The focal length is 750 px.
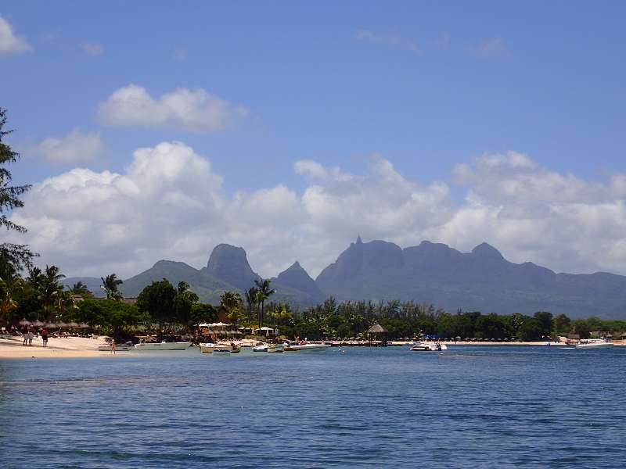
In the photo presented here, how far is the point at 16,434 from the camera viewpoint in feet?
104

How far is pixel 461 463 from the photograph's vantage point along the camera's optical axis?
2761cm

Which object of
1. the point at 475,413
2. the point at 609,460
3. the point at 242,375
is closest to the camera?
the point at 609,460

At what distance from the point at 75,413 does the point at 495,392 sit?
107 ft

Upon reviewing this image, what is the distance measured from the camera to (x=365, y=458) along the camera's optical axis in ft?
92.8

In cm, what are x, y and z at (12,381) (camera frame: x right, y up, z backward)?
(-2291, -1120, -5753)

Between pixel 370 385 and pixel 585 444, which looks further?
pixel 370 385

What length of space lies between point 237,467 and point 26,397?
25.2 m

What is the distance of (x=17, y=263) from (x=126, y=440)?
114 ft

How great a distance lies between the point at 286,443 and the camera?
103ft

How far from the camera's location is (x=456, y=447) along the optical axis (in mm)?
31172

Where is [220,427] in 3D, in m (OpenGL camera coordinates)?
(-4.39, -9.17, -35.66)

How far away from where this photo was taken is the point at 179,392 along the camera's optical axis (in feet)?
175

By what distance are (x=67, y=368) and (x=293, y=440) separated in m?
51.2

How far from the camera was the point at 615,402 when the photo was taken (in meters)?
52.6

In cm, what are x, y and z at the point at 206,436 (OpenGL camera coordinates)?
(-466, -882, -3284)

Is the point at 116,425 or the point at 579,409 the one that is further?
the point at 579,409

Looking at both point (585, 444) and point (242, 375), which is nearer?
point (585, 444)

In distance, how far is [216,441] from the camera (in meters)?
31.7

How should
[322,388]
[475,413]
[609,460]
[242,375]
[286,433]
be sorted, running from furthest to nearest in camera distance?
[242,375] > [322,388] > [475,413] > [286,433] > [609,460]

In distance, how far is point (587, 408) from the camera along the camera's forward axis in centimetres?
4806

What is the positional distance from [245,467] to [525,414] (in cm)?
2302

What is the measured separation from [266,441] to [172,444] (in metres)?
3.96
